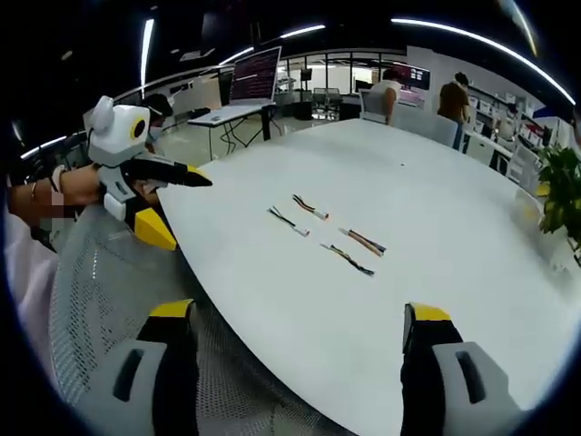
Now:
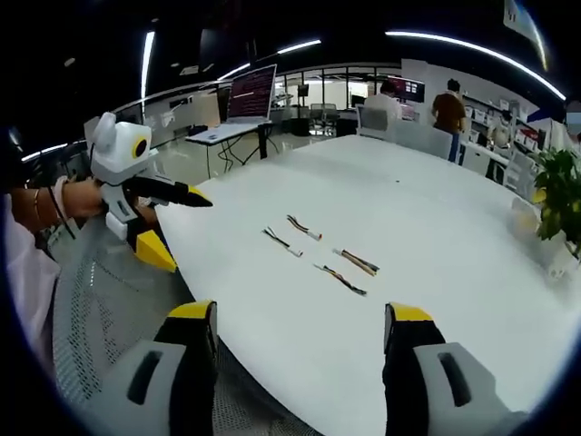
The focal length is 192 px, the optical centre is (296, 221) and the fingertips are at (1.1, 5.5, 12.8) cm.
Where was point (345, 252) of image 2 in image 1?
[352, 232]
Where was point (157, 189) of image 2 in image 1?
[156, 171]
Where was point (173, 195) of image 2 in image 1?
[173, 176]
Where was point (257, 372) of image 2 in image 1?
[261, 354]
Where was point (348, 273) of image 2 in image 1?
[355, 253]
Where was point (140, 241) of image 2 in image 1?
[138, 219]
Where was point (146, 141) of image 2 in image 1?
[144, 121]
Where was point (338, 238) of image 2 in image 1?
[344, 217]
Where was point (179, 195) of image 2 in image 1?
[178, 176]
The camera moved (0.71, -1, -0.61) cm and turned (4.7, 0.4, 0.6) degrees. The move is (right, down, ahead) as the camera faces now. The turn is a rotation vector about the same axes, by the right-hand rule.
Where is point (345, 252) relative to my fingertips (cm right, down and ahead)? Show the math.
Same point in image 1: (352, 232)
Lens distortion: small
Corrected for the turn = (352, 232) rotated by (-4.7, -0.4, -0.6) degrees = (351, 247)
Disparity in x = 351 - 345 = 6 px, too small to triangulate
Depth by eye: about 30.7 cm
Right of the camera: about 8.2 cm
Down from the camera: about 5.1 cm
Offset = (right, down, depth) - fingertips = (8.2, 5.1, 30.7) - (1.1, 5.5, 12.8) = (7.1, -0.4, 17.9) cm
Would the fingertips close on that exact spot? no
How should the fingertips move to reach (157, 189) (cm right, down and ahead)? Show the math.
Same point in image 1: (156, 171)
Lens distortion: too large to triangulate
Depth by eye: about 20.7 cm
Right of the camera: about -18.7 cm
Down from the camera: about -4.3 cm
Offset = (right, down, depth) - fingertips = (-18.7, -4.3, 20.7) - (1.1, 5.5, 12.8) = (-19.8, -9.8, 7.9) cm
Would the fingertips close on that exact spot? no
